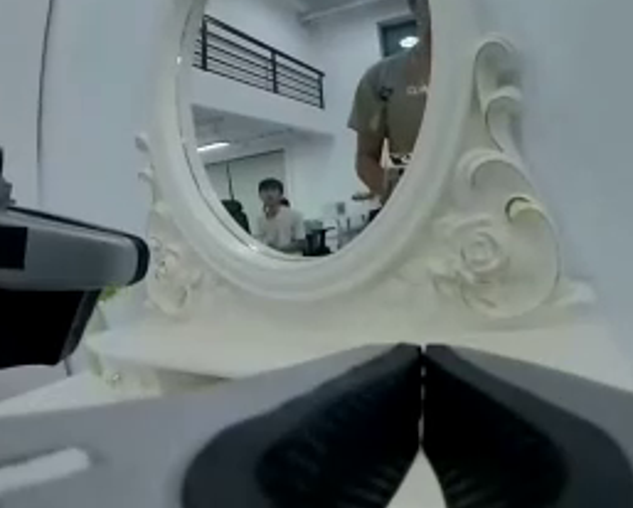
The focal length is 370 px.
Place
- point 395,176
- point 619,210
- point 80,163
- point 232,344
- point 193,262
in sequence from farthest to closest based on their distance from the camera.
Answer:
1. point 80,163
2. point 193,262
3. point 232,344
4. point 395,176
5. point 619,210

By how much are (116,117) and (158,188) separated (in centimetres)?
23.7

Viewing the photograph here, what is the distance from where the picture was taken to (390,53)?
43.9cm

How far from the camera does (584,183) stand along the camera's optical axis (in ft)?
1.078

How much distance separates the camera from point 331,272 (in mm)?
487

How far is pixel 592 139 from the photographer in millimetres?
314

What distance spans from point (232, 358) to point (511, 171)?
0.405m

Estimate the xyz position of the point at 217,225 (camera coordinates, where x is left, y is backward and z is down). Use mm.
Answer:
(158, -615, -42)

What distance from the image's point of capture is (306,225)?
550 mm

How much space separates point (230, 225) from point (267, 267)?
0.115 metres

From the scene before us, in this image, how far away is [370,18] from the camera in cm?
44.8

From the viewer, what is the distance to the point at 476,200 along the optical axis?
38.1cm

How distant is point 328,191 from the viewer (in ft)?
1.726

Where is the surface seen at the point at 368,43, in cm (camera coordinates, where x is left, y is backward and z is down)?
(-6.1, -45.8, -28.9)

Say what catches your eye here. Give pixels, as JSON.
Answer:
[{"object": "mirror", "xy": [314, 87]}]

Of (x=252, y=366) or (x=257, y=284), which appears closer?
(x=252, y=366)

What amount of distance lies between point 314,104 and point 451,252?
0.974ft

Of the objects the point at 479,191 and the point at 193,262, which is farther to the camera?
the point at 193,262
